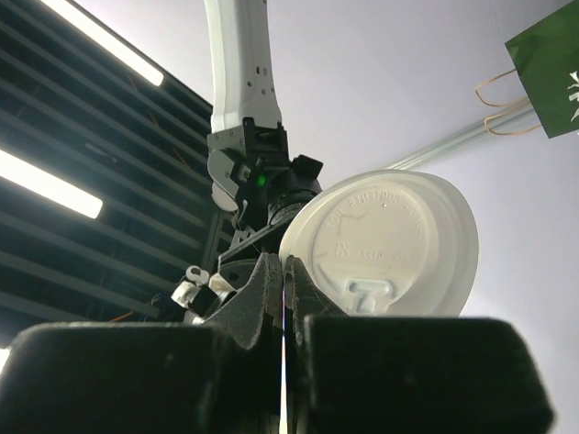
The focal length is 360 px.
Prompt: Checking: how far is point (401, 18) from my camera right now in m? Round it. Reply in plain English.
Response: In this image, the depth of point (401, 18) is roughly 0.7 m.

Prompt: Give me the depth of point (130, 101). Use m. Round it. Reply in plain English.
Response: In this image, the depth of point (130, 101) is roughly 2.8 m.

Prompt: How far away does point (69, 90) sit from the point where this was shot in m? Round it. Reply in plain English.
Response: Relative to the camera, point (69, 90) sits at a depth of 2.5 m.

